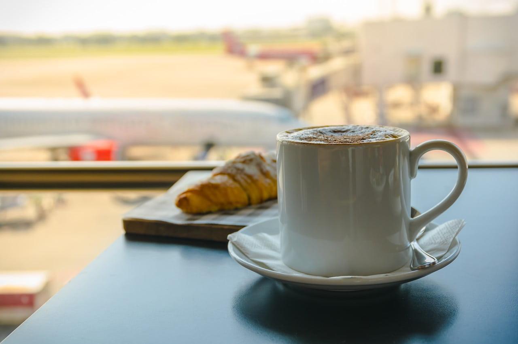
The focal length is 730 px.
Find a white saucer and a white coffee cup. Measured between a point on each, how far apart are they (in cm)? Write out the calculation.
White saucer: at (327, 281), depth ≈ 44.9 cm
White coffee cup: at (353, 203), depth ≈ 45.9 cm
Difference in the image plane ≈ 5.0 cm
Depth difference = 45.9 − 44.9 = 1.0 cm
Straight-line distance = √(difference in the image plane² + depth difference²) = √(5.0² + 1.0²) = 5.1 cm
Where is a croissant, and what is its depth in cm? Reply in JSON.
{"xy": [233, 185], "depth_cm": 64.2}
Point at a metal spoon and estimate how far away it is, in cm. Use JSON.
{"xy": [419, 251], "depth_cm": 49.3}
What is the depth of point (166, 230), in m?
0.60
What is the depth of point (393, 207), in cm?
47.0
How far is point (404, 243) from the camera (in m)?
0.48
